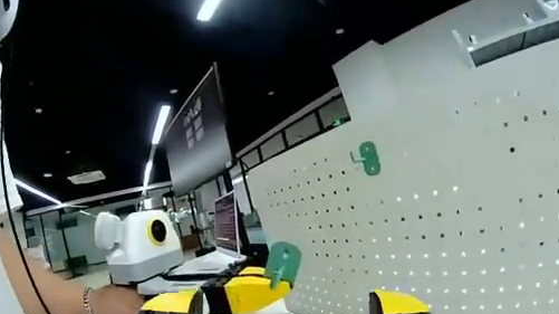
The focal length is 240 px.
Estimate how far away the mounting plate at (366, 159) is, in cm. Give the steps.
Physical size ≈ 4.4 cm
Edges: (365, 142), (373, 175)
Size in pixels = √((373 − 365)² + (175 − 142)²) = 34 px
Distance = focal length × physical size / size in pixels = 240 × 4.4 / 34 = 31.1 cm
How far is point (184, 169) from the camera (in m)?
0.950
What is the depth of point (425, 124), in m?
0.225
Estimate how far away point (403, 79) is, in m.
2.376
